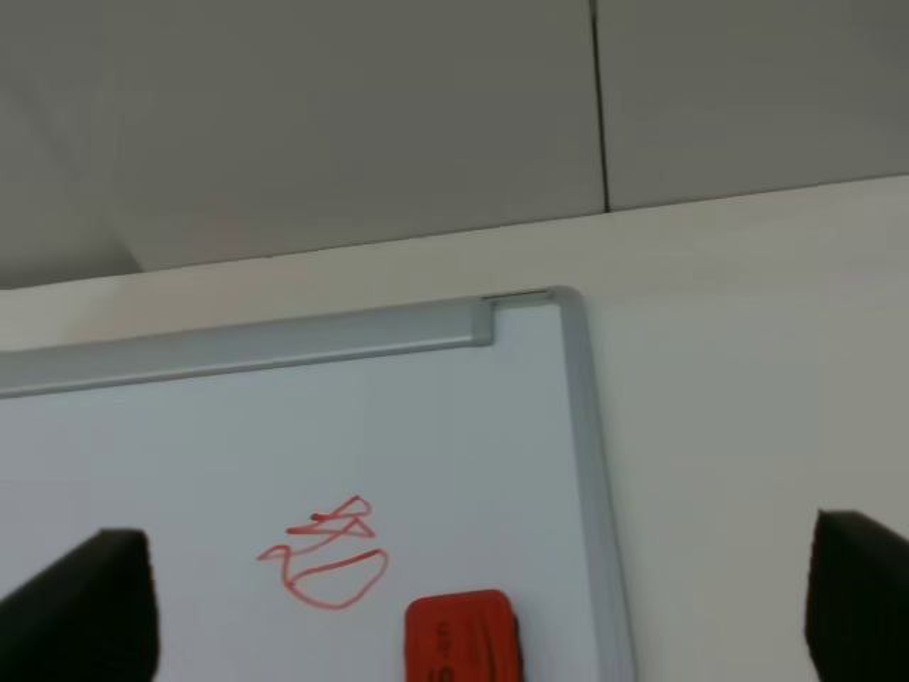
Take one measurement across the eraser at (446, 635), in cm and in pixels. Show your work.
True size ≈ 5.7 cm
Opposite edges: (405, 635), (517, 635)
Size in pixels = 517 - 405 = 112 px
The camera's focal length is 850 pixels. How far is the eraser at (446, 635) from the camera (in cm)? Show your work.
Depth = focal length * true size / size in pixels = 850 * 5.7 / 112 = 43.3 cm
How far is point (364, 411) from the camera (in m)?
0.583
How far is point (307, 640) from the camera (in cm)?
47.2
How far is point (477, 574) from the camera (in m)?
0.480
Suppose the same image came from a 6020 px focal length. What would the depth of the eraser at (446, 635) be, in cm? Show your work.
Depth = focal length * true size / size in pixels = 6020 * 5.7 / 112 = 306.4 cm
